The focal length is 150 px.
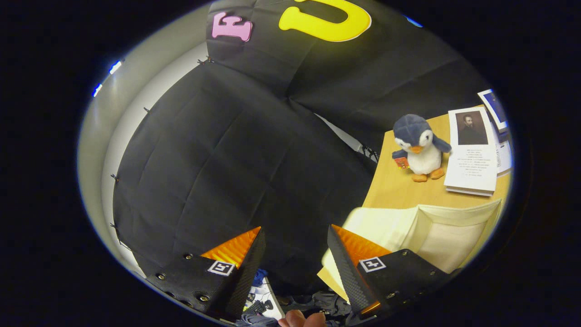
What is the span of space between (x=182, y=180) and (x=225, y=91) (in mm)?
697

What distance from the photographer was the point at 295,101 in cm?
90.6

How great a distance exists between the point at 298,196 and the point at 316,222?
0.241 metres

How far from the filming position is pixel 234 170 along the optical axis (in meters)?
0.788

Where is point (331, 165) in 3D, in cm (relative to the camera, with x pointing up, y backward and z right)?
(3.1, -92.8, 23.0)

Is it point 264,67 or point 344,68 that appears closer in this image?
point 344,68

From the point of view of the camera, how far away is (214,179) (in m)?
0.743

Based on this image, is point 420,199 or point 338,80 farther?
point 338,80

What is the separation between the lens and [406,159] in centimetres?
35.8

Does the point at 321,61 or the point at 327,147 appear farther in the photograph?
the point at 327,147

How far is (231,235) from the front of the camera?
74.2cm

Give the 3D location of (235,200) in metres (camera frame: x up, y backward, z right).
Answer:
(-0.203, -0.772, -0.331)

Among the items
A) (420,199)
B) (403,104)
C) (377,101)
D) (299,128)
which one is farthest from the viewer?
(299,128)

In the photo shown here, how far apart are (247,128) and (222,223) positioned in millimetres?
652

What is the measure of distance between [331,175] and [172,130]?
107.3 cm

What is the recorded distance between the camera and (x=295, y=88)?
78.7 cm

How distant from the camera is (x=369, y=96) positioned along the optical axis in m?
0.566

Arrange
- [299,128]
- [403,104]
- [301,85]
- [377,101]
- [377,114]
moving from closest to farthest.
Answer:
[403,104], [377,101], [377,114], [301,85], [299,128]

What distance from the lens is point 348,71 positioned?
48.4cm

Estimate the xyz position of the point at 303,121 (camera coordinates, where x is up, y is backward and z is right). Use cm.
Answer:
(34.7, -88.7, 5.3)

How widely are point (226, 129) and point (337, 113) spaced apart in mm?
679

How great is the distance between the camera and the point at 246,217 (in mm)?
782

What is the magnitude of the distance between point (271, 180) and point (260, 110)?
19.63 inches
